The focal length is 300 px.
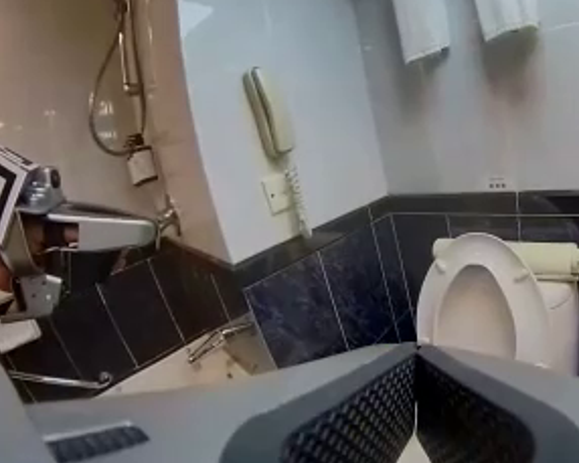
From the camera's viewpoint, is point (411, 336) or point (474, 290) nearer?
point (474, 290)

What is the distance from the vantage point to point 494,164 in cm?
66.3

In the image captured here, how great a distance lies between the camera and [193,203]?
2.798 feet

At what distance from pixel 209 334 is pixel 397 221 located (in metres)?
0.907

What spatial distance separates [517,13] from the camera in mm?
403

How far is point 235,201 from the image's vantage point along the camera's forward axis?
749 millimetres

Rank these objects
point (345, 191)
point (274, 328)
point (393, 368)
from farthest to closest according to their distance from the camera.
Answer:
1. point (345, 191)
2. point (274, 328)
3. point (393, 368)

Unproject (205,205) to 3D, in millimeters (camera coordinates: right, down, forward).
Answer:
(-202, -60, 774)

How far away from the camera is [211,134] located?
70.1 cm

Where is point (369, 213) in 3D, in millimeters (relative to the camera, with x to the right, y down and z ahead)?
(256, -57, 983)

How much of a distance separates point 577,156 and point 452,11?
0.513 meters

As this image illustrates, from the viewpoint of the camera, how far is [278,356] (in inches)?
32.86

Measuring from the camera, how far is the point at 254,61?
2.387 feet

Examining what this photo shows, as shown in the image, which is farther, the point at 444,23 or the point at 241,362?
the point at 241,362

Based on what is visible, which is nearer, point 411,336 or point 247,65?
point 247,65

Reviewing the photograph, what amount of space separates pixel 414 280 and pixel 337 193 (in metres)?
0.467

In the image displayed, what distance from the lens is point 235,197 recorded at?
74.8 centimetres

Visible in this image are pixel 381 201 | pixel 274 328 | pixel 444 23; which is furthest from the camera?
pixel 381 201

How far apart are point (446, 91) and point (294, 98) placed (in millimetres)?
423

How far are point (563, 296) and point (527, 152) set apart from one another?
0.375m

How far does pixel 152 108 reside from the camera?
3.131ft

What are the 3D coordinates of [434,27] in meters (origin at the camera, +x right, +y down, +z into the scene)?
(0.315, -0.502, 0.584)

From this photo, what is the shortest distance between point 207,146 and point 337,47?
509 mm
